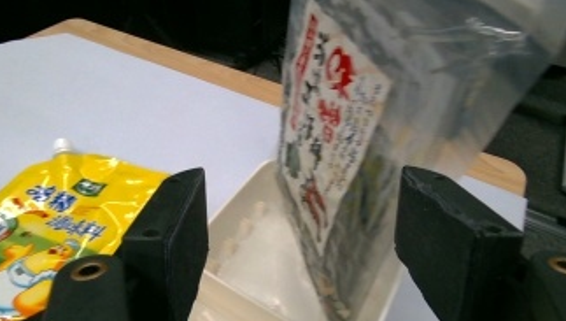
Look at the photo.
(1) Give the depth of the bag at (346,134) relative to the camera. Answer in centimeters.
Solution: 20 centimeters
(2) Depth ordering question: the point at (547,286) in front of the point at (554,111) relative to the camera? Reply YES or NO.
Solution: YES
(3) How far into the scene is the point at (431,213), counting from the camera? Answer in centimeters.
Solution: 8 centimeters
